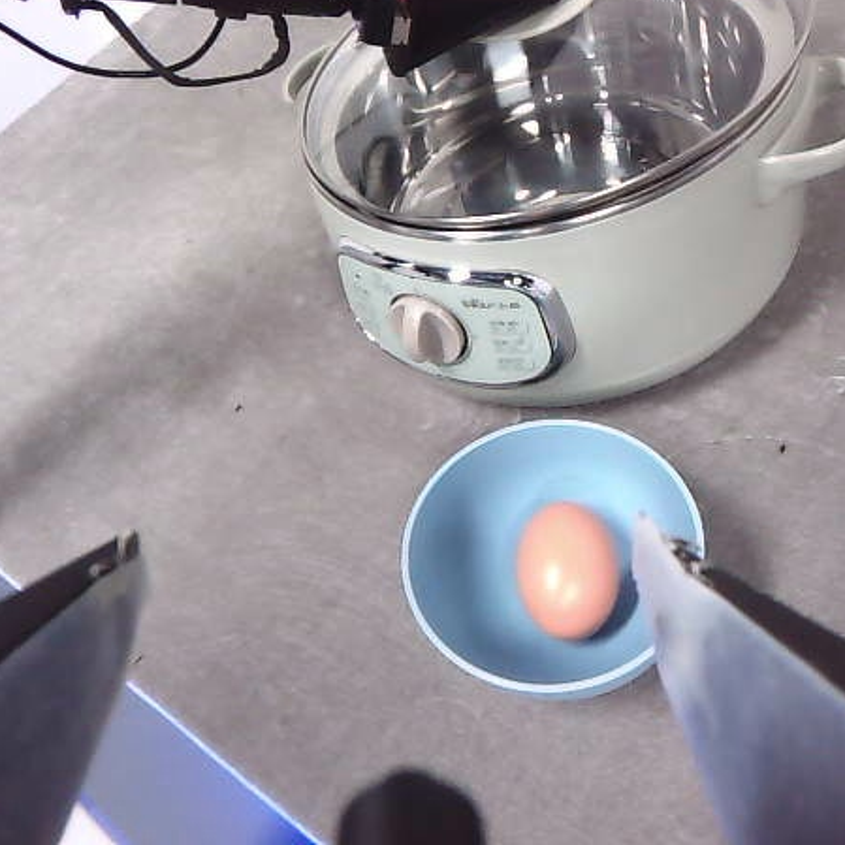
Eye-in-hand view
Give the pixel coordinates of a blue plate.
441,563
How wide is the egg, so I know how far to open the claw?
4.3 centimeters
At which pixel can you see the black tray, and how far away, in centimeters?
I don't see any black tray in this image.
